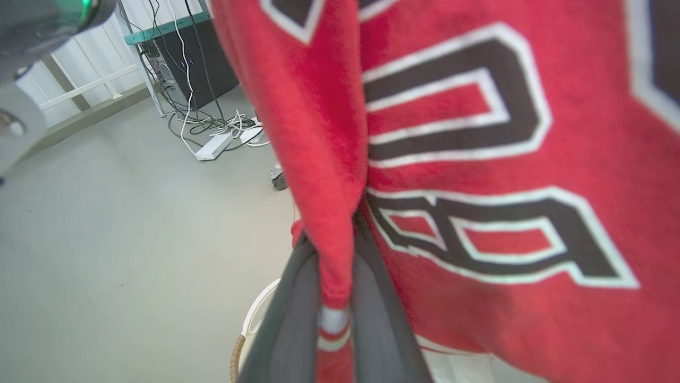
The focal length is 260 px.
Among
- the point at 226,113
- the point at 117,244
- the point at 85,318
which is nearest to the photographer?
the point at 85,318

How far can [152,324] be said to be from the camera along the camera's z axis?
0.607 meters

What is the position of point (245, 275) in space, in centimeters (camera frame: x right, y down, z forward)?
(-23.8, 22.2, 66.5)

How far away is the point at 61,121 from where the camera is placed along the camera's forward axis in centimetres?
177.1

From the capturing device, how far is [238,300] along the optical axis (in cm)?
61.5

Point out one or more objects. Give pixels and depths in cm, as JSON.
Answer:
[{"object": "dark cabinet", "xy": [196, 53], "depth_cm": 162.6}]

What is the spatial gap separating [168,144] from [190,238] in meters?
0.853

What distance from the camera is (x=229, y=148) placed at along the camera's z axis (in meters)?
1.230

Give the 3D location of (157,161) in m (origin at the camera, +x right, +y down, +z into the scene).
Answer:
(-0.894, -0.138, 1.269)

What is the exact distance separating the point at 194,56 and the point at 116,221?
1185 millimetres

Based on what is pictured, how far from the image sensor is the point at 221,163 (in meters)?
1.131

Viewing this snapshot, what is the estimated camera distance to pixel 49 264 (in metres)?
0.842

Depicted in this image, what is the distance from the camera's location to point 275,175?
2.906ft

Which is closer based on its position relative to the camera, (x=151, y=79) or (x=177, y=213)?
(x=177, y=213)

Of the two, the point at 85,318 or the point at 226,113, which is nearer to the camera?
the point at 85,318

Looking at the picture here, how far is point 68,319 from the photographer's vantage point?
2.155ft

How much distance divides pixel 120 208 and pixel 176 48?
1086 millimetres

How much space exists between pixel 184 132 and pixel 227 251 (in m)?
1.063
